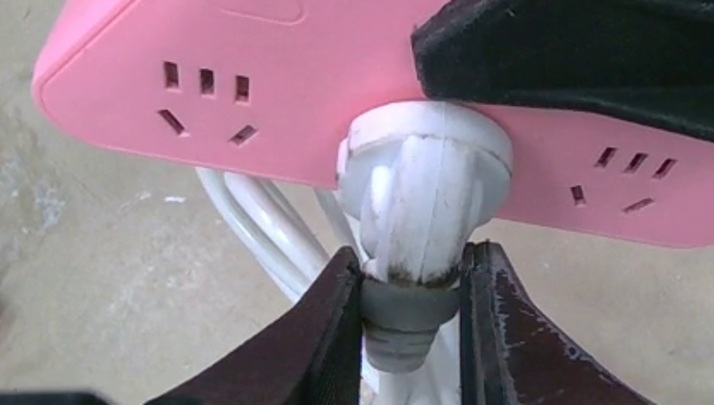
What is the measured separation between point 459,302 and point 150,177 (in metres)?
0.242

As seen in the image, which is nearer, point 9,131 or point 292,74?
point 292,74

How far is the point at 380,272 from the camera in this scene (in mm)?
134

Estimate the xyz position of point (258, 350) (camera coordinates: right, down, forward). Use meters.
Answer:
(-0.012, 0.018, 0.098)

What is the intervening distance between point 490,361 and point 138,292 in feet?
0.885

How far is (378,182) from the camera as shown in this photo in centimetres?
13.2

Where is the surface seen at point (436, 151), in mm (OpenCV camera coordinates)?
(14, -9, 126)

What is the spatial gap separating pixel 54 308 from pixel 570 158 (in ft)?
0.915

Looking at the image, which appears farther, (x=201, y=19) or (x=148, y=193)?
(x=148, y=193)

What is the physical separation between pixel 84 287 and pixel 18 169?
64 mm

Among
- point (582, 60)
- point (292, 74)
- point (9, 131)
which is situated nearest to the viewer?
point (582, 60)

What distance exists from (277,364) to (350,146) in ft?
0.166

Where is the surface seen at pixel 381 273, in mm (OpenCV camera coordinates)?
(5, 12, 134)

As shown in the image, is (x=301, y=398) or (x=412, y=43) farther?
(x=412, y=43)

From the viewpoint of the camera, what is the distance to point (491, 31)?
0.105 m

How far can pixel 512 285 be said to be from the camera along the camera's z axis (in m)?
0.127

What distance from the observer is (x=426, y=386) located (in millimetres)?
161

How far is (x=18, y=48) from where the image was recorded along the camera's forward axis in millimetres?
367

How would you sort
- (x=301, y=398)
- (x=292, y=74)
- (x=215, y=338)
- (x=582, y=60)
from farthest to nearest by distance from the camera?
1. (x=215, y=338)
2. (x=292, y=74)
3. (x=582, y=60)
4. (x=301, y=398)

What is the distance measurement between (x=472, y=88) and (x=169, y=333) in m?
0.256

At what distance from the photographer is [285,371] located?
9.0cm

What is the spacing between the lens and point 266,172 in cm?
14.9

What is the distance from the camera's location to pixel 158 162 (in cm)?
35.0
